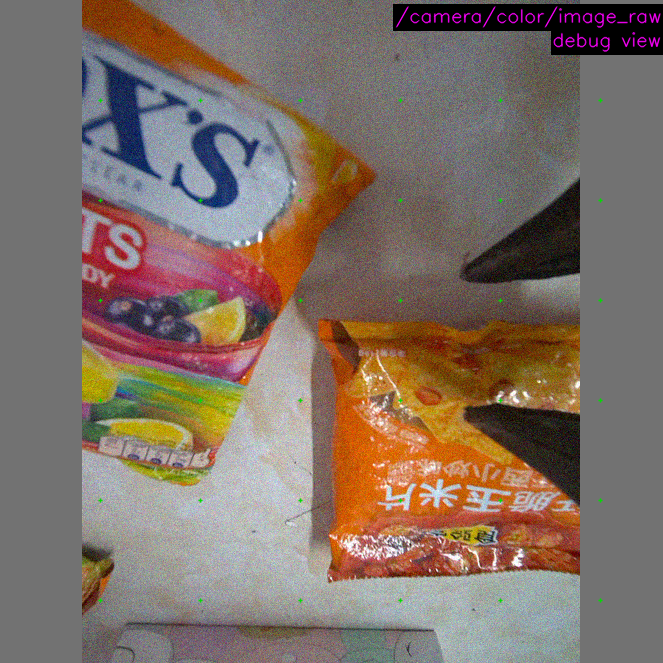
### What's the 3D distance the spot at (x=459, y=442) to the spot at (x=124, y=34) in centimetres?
15.3

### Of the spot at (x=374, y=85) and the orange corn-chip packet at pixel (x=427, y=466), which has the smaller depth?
spot at (x=374, y=85)

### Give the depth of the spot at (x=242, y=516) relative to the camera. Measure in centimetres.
14.9

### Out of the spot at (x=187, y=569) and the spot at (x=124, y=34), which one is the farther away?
spot at (x=187, y=569)

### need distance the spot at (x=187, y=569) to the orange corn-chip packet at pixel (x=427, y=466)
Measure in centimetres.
16.0

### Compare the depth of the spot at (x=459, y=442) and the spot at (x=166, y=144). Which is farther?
spot at (x=459, y=442)

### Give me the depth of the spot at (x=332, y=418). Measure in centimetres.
12.9

